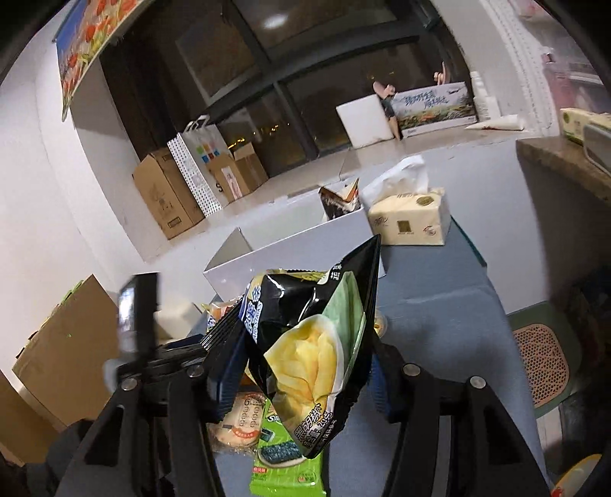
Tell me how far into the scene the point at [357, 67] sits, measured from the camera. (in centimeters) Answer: Looks like 71.6 centimeters.
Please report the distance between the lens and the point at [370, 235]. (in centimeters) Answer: Around 32.1 centimeters.
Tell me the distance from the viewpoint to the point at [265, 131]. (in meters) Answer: Its depth is about 0.993 meters.
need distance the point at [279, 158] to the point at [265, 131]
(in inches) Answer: That's roughly 6.1 inches.
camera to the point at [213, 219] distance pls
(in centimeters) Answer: The point at [213, 219] sits about 82.3 centimeters away.
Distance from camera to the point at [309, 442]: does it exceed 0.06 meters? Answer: Yes
